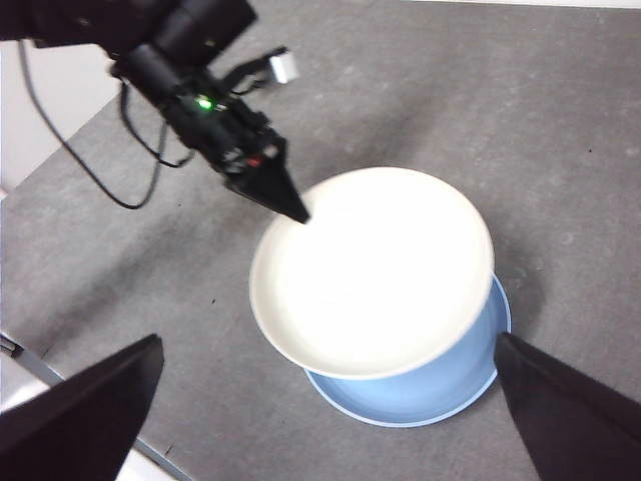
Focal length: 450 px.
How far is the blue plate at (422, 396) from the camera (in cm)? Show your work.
Physical size: about 16.6 cm
Opposite edges: (341, 411), (510, 327)
Size in the image = sqrt((510 - 341)^2 + (411 - 327)^2) = 189 px
Distance from the camera = focal length * physical size / size in the image = 450 * 16.6 / 189 = 39.5 cm
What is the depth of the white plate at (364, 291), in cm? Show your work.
Physical size: about 19.3 cm
Opposite edges: (250, 273), (492, 273)
Size in the image = 492 - 250 = 242 px
Distance from the camera = focal length * physical size / size in the image = 450 * 19.3 / 242 = 35.9 cm
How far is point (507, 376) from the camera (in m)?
0.114
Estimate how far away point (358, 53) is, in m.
0.721
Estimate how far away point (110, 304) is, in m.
0.554
